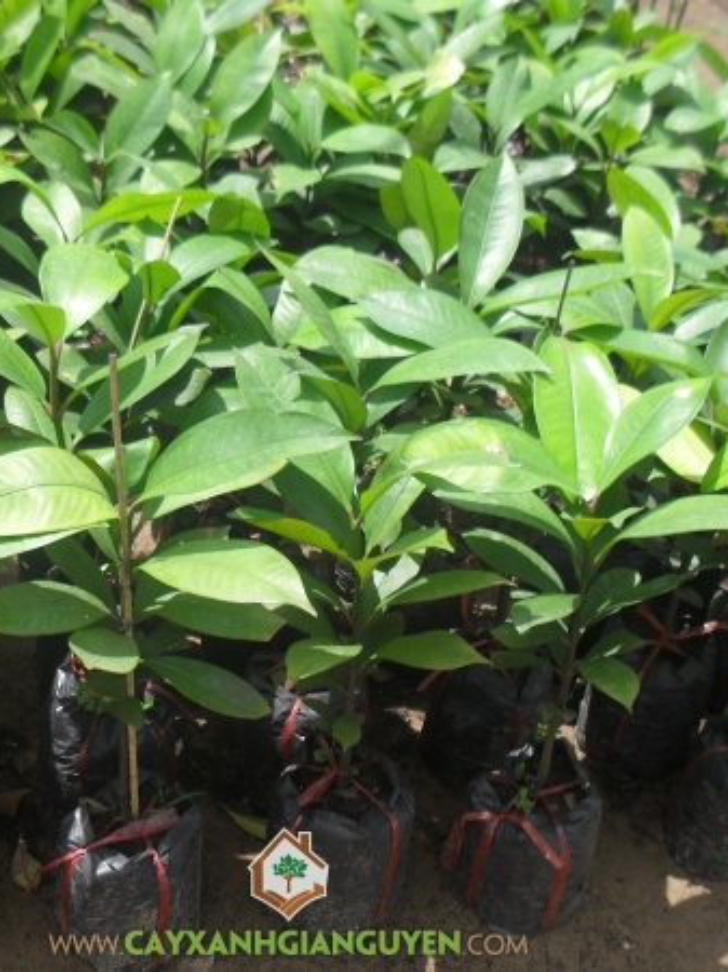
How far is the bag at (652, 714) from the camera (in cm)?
147.9
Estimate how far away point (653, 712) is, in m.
1.412
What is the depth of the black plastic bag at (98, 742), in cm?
141.3
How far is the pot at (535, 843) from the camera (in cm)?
150.0
